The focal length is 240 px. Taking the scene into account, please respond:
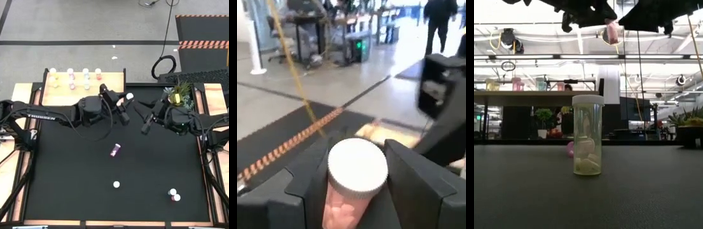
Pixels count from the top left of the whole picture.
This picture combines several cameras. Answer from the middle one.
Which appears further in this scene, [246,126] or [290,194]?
[246,126]

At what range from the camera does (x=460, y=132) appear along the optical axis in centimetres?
14.8

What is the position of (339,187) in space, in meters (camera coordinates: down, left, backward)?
(0.028, 0.005, -0.091)

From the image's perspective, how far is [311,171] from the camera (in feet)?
0.242

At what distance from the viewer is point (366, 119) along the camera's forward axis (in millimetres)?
2571

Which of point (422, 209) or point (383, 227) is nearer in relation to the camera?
point (422, 209)

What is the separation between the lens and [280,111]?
8.861 ft

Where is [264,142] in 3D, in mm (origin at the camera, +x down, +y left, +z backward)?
(258, 802, -2120)

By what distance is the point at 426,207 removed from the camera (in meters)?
0.069

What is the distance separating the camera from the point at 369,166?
9.6cm

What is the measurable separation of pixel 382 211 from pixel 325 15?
402.9cm

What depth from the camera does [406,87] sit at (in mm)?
3405

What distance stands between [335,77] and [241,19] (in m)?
3.433

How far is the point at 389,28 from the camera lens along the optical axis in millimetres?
5449

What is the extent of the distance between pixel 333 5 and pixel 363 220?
14.568ft

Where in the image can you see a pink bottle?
(352, 190)

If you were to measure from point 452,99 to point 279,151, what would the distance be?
78.28 inches

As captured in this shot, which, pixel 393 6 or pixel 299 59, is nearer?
pixel 299 59
